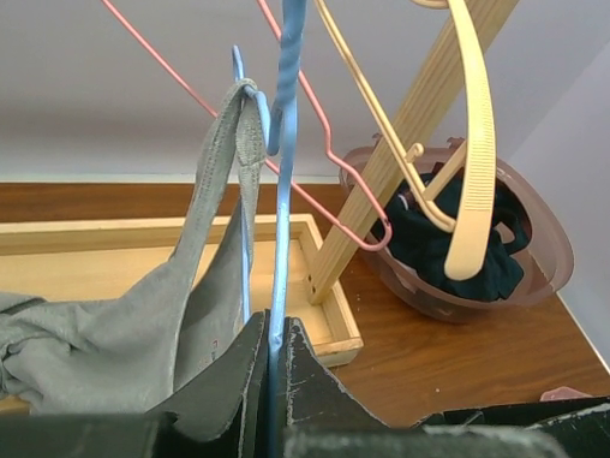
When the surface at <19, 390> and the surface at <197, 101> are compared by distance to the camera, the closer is the surface at <19, 390>.
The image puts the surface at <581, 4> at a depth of 30.9 inches.
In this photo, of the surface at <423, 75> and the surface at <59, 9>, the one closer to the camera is the surface at <423, 75>.
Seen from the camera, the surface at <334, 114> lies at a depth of 32.4 inches.
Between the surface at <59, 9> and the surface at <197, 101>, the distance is 8.3 inches.
